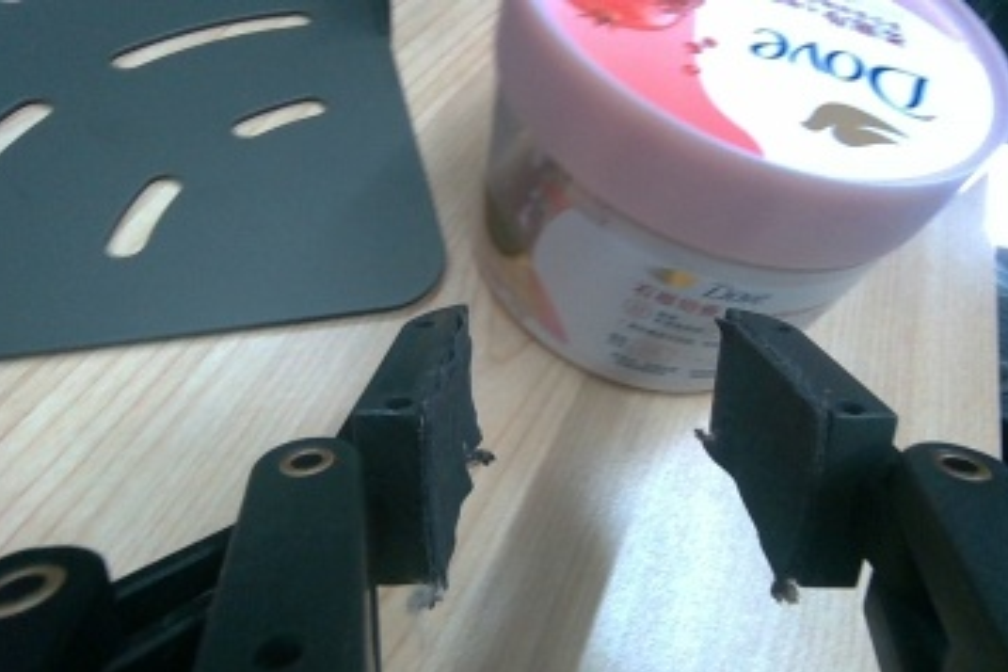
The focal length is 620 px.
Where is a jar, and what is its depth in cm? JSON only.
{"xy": [735, 142], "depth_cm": 9.3}
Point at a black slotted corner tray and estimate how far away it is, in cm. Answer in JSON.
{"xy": [295, 238], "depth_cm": 14.8}
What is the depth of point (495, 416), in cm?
13.6
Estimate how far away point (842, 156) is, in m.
0.096
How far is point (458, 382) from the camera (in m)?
0.090
